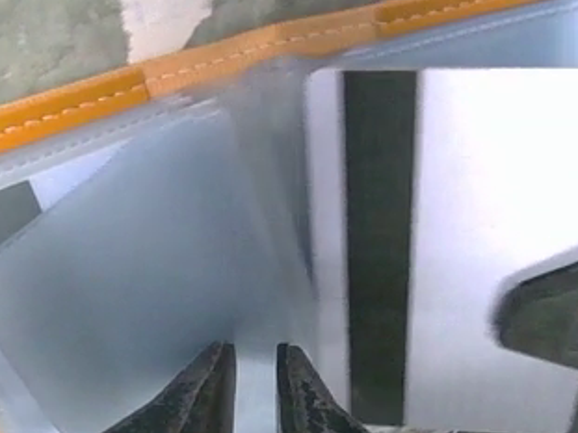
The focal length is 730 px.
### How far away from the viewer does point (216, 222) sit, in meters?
Its depth is about 0.13 meters.

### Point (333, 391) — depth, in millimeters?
155 millimeters.

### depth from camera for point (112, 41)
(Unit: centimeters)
Its depth is about 12 centimeters.

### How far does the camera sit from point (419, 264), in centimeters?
It's about 13 centimeters away.

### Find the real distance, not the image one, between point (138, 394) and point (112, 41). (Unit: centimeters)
Roughly 7 centimeters.

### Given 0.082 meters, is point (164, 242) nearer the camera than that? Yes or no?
no

